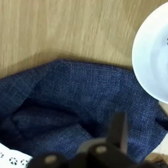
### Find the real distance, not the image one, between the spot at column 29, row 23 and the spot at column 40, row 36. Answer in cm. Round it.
Best guess: 2 centimetres.

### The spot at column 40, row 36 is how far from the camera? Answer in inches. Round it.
Approximately 16 inches.

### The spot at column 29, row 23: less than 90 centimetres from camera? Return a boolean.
true

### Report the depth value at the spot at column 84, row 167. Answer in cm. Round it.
About 11 centimetres from the camera.

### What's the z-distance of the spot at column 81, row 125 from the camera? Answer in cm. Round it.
46 centimetres from the camera.

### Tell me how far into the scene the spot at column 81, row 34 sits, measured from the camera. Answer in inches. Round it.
16 inches or so.

